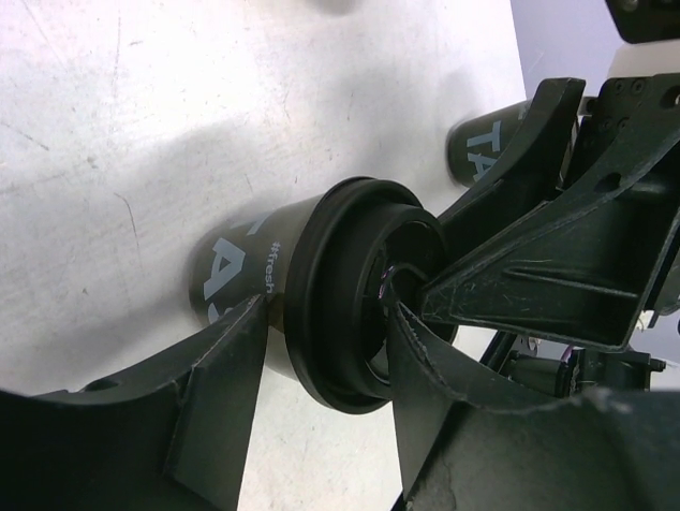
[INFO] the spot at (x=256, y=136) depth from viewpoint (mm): 236
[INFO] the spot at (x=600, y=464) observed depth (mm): 31
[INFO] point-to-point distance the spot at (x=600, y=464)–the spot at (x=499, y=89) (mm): 522
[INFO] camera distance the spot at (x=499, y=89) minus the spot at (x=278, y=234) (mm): 321
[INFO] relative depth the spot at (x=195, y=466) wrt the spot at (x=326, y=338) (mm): -54
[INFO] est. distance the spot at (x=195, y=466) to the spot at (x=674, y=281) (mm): 178
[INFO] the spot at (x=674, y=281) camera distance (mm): 160
